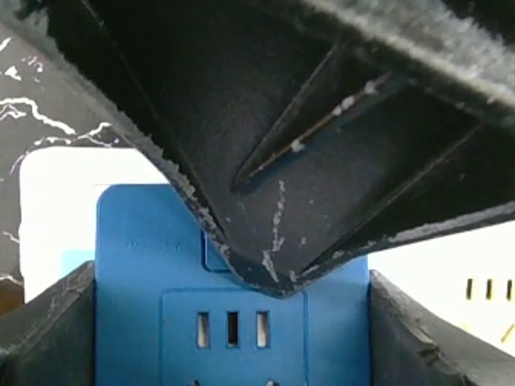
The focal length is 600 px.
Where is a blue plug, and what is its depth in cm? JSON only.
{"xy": [232, 371], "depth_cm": 12.3}
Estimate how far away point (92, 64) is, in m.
0.074
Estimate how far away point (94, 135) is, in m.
0.226
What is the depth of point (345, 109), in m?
0.070
